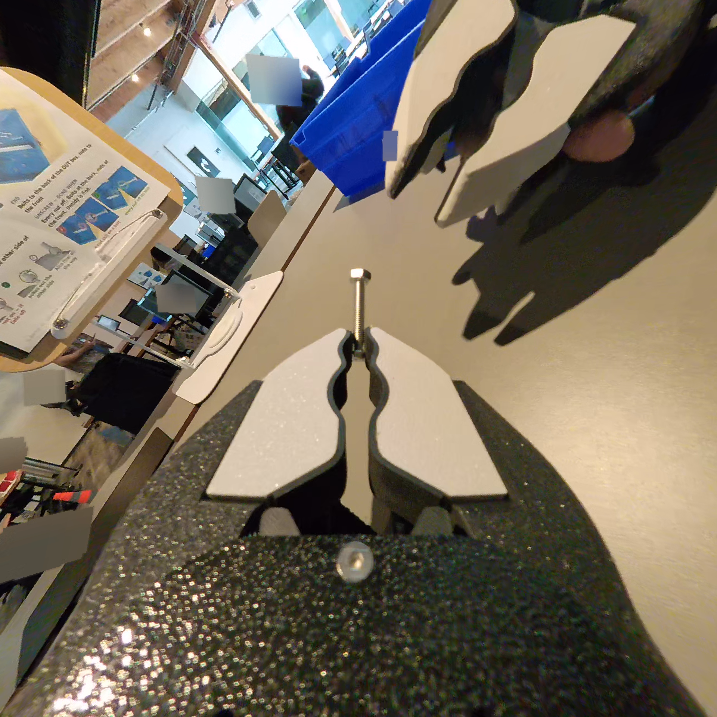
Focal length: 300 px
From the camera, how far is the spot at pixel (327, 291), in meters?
approximately 0.334 meters

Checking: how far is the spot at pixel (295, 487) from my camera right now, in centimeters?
approximately 6.5 centimeters

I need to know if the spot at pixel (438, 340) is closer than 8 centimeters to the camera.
no

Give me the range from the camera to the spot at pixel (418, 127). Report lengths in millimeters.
approximately 127 millimeters

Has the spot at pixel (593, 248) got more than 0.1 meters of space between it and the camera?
yes

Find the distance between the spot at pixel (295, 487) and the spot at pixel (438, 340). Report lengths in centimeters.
approximately 15.1 centimeters

